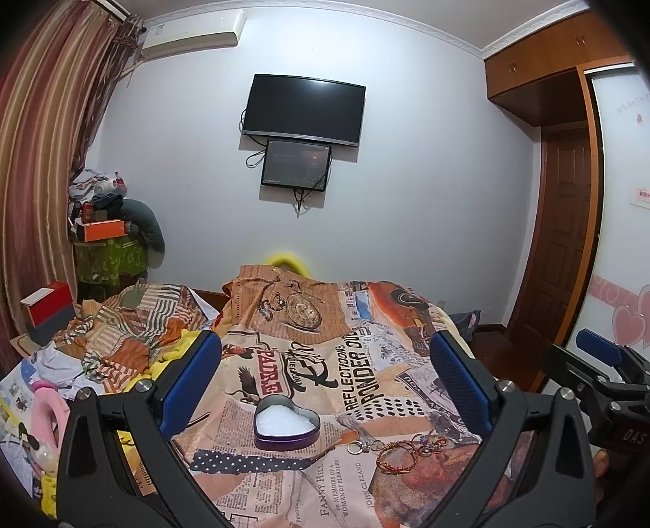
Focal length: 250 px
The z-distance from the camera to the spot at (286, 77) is 1.3 m.
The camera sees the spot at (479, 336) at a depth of 1.9 m.
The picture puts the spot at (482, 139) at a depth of 1.5 m.
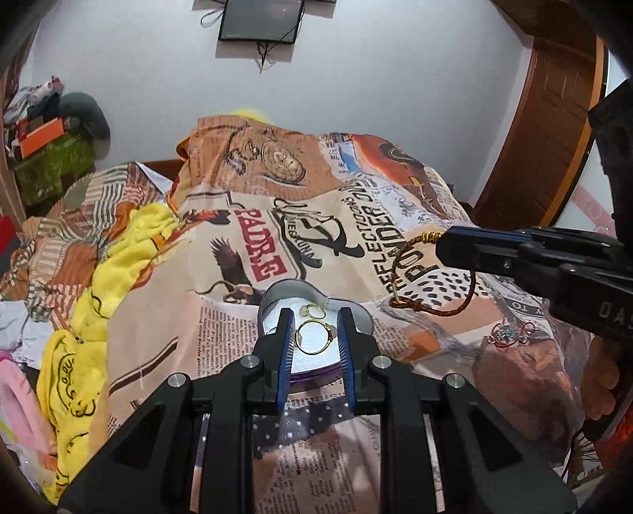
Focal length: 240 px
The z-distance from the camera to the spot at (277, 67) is 1.0 m.
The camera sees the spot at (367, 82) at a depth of 1.2 m.
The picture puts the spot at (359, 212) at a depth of 0.4 m.
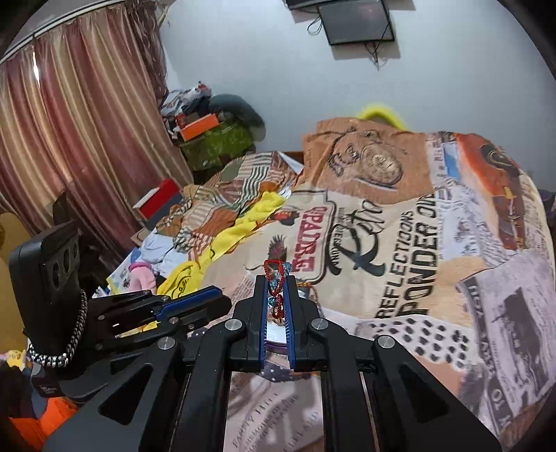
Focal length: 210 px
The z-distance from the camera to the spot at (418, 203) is 0.3 m.
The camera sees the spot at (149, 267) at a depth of 0.7 m.
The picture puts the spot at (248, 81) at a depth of 1.4 m.
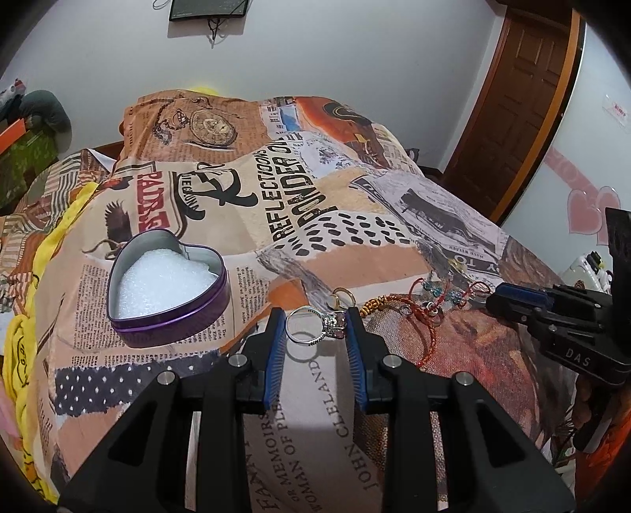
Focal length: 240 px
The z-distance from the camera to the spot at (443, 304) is 0.2 m.
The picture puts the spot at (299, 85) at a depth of 1.2 m.
